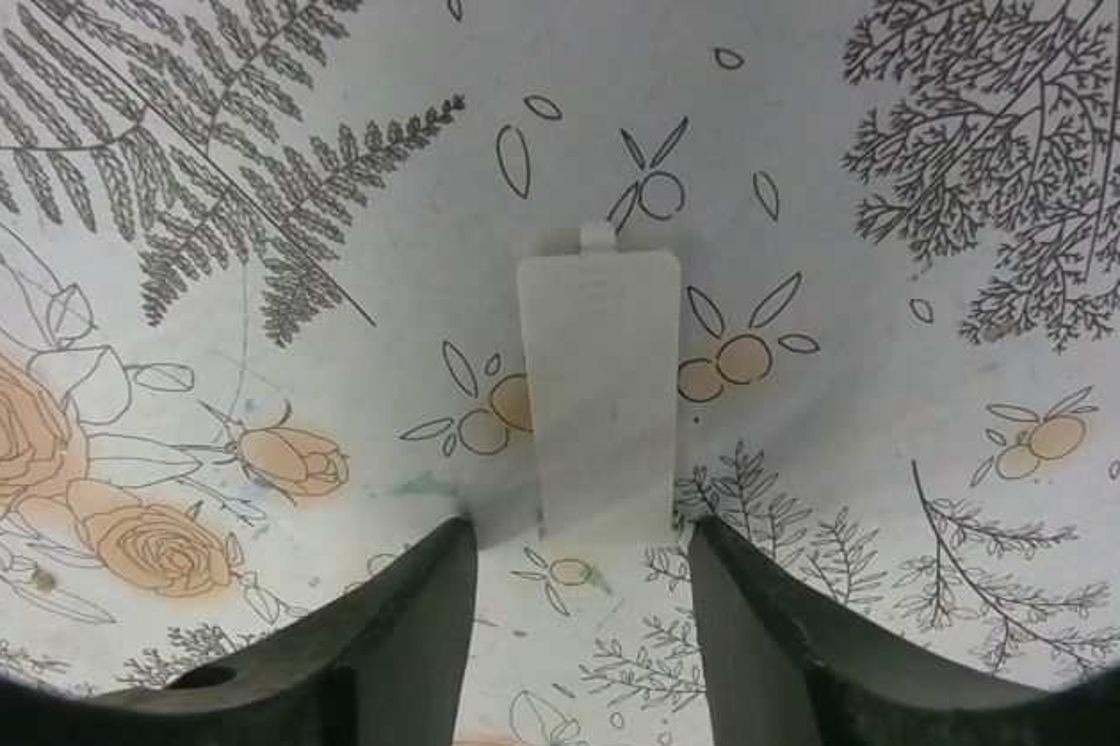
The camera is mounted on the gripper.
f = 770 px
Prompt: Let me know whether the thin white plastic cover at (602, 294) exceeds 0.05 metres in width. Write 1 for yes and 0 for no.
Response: 0

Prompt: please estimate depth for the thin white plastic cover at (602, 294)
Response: 0.116 metres.

